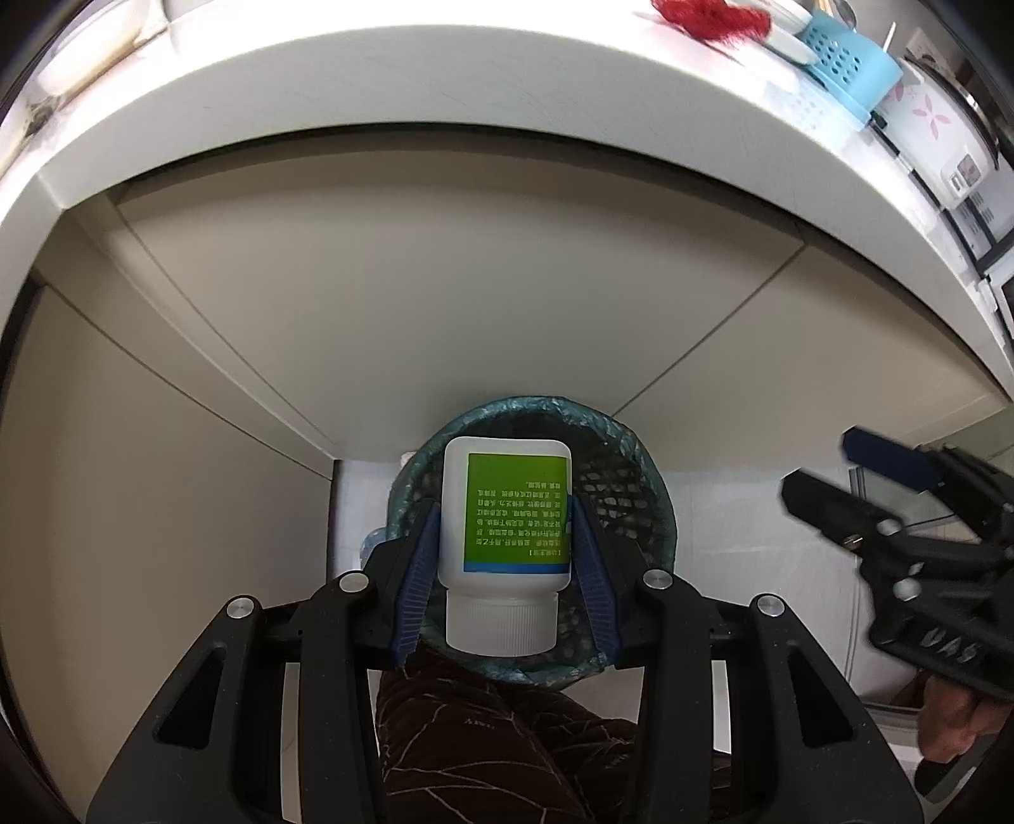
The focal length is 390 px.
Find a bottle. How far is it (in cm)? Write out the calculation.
Pixel: (505, 513)
Edge pixels: (440, 544), (570, 550)
Size in the image = sqrt((570 - 440)^2 + (550 - 544)^2) = 130 px
Physical size ≈ 3.7 cm
Depth = focal length * physical size / size in the image = 390 * 3.7 / 130 = 11.1 cm
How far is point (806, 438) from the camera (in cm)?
51.3
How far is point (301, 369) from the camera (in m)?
0.327
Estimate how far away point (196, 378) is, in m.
0.278
